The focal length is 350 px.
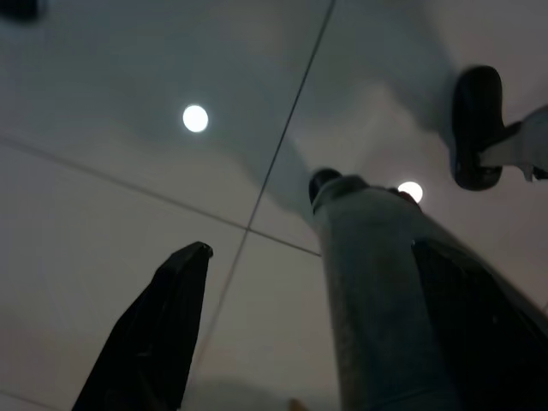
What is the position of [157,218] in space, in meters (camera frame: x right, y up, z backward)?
(-0.220, -0.031, -0.631)

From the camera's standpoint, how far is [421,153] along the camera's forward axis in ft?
1.924

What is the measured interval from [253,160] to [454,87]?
13.26 inches

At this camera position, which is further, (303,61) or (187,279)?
(303,61)

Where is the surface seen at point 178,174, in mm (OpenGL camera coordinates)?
(-168, 47, -588)

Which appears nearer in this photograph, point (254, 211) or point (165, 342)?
point (165, 342)

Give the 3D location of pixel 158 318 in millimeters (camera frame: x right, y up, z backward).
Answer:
(-25, -25, -74)

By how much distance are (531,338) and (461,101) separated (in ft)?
1.803

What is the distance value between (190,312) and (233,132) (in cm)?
49.5

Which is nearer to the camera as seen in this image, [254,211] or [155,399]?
[155,399]

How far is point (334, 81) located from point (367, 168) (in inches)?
6.06

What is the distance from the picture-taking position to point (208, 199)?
609 millimetres

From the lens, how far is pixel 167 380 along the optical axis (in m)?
0.075

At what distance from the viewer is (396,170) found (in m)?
0.597

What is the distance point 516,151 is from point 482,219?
0.223m

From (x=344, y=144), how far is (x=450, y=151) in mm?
179

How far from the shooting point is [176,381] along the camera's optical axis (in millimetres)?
80

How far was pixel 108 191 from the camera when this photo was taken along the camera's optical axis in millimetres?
626

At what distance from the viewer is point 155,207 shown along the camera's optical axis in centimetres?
62.5

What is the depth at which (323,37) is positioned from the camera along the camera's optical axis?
523 millimetres

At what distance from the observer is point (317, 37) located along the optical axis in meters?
0.519
